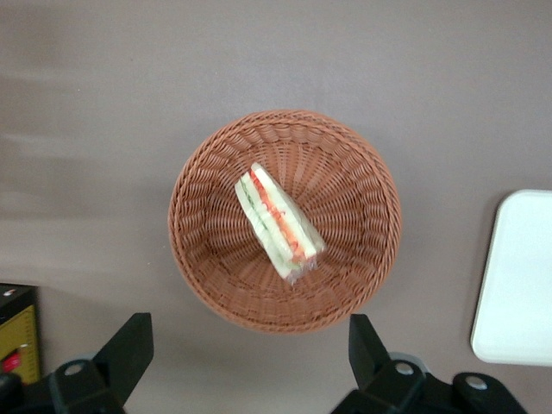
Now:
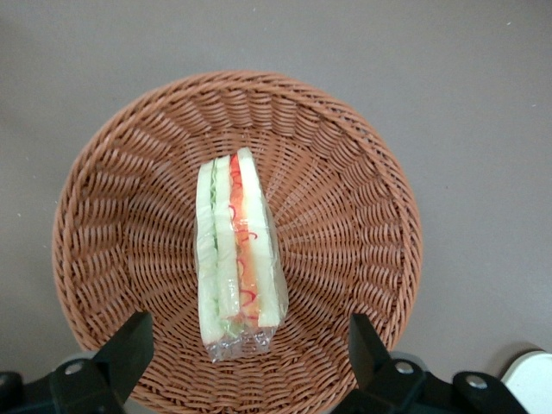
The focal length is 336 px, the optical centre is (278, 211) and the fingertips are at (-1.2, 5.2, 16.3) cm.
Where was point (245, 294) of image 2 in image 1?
[292, 245]
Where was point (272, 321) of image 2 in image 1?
[313, 252]
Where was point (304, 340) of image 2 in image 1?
[349, 257]
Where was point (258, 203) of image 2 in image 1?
[277, 193]
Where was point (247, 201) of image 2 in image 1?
[270, 195]
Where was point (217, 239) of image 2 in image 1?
[265, 224]
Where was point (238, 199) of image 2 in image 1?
[265, 196]
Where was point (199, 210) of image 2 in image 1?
[247, 212]
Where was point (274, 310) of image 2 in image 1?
[311, 246]
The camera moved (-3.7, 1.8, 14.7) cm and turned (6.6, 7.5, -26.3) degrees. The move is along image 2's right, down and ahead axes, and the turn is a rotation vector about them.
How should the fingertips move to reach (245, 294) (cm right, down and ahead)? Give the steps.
In image 1: (292, 245)
Lens distortion: small
Without the rotation = (292, 245) rotated by (-6.6, -7.5, 26.3) degrees = (223, 276)
Parallax in x = 223 - 245 = -22 px
Pixels from centre = 223 - 278 = -55 px
Depth = (focal length * move right - pixels from centre * move ahead) / parallax = (336 * (-3.7) - (-55) * 14.7) / (-22) = (-1243.2 - (-808.5)) / (-22) = -434.7 / (-22) = 19.8 cm
Right of the camera = (x - centre x) * depth / focal length = (245 - 278) * 19.8 / 336 = -1.9 cm
Down from the camera = (y - centre y) * depth / focal length = (294 - 211) * 19.8 / 336 = 4.9 cm
Offset = (right, down, depth) - fingertips = (-1.9, 4.9, 19.8) - (-1.2, 5.2, 16.3) = (-0.7, -0.3, 3.5) cm
Would closing now pinch that exact spot? no
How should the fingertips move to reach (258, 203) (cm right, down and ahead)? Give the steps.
In image 1: (277, 193)
Lens distortion: small
Without the rotation = (277, 193) rotated by (-6.6, -7.5, 26.3) degrees = (234, 222)
Parallax in x = 234 - 258 = -24 px
Pixels from centre = 234 - 278 = -44 px
Depth = (focal length * move right - pixels from centre * move ahead) / parallax = (336 * (-3.7) - (-44) * 14.7) / (-24) = (-1243.2 - (-646.8)) / (-24) = -596.4 / (-24) = 24.8 cm
Right of the camera = (x - centre x) * depth / focal length = (258 - 278) * 24.8 / 336 = -1.5 cm
Down from the camera = (y - centre y) * depth / focal length = (203 - 211) * 24.8 / 336 = -0.6 cm
Offset = (right, down, depth) - fingertips = (-1.5, -0.6, 24.8) - (-1.2, 5.2, 16.3) = (-0.3, -5.8, 8.5) cm
Would closing now pinch that exact spot? no
